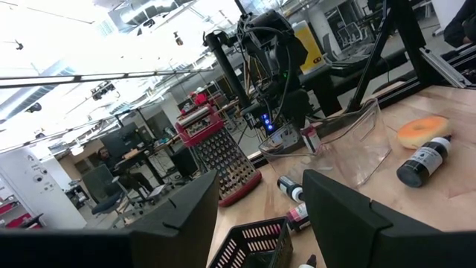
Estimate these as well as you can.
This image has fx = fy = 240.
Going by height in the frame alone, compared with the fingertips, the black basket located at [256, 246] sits lower.
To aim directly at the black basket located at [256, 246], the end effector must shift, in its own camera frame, down.
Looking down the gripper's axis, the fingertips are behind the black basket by 0.217 metres.
